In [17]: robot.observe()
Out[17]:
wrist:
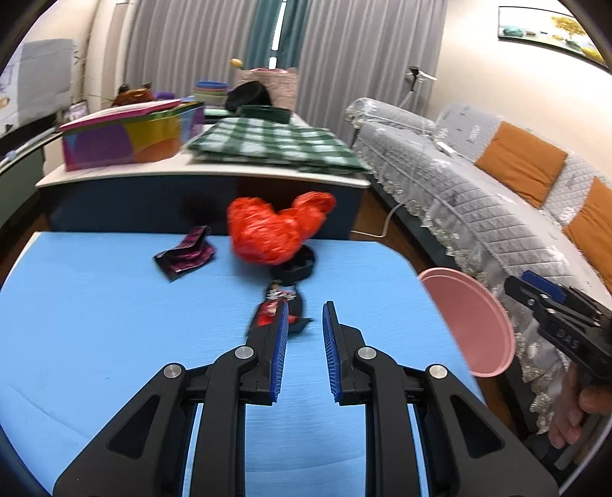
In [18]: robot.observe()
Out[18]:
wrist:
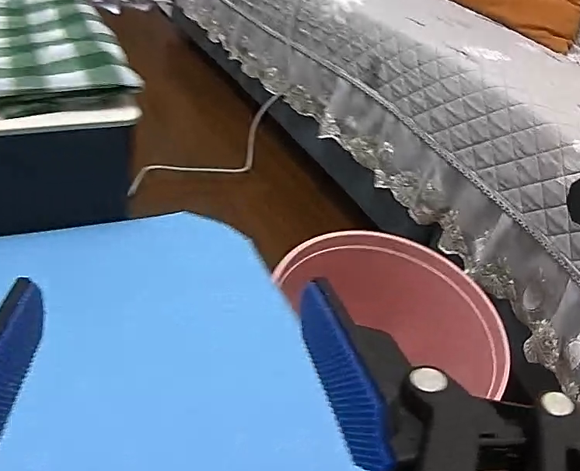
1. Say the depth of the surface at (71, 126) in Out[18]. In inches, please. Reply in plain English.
Looks like 12.2 inches.
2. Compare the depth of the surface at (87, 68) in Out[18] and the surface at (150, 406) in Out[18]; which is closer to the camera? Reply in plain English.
The surface at (150, 406) in Out[18] is the nearer one.
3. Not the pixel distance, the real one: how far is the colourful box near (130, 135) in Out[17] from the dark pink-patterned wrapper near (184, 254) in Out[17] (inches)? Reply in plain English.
It comes to 7.8 inches.
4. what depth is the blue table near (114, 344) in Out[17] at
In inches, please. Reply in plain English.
I'd estimate 6.5 inches.
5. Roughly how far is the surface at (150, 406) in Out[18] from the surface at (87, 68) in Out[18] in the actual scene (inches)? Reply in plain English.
Estimated: 10.1 inches.
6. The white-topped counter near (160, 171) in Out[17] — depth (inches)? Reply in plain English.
The white-topped counter near (160, 171) in Out[17] sits about 10.0 inches away.
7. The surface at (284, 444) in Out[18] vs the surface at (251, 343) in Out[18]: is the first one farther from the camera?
No.
